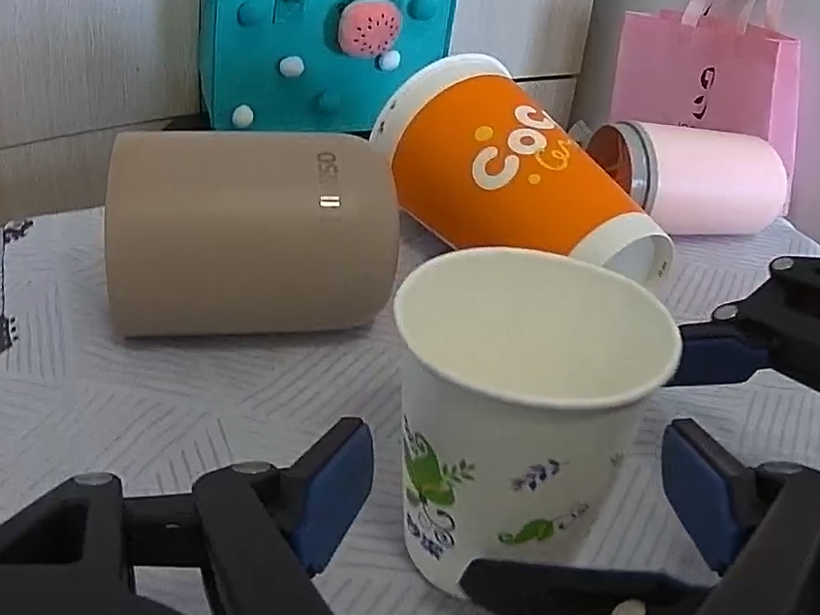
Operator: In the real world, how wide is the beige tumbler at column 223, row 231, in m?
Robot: About 0.072 m.
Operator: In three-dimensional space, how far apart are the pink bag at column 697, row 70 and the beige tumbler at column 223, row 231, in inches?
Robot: About 36.0 in.
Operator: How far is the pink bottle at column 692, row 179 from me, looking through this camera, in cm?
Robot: About 37.7 cm.
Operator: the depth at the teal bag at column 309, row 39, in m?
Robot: About 0.765 m.
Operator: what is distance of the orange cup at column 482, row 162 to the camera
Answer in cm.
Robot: About 30.2 cm.
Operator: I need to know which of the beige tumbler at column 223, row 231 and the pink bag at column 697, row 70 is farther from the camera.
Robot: The pink bag.
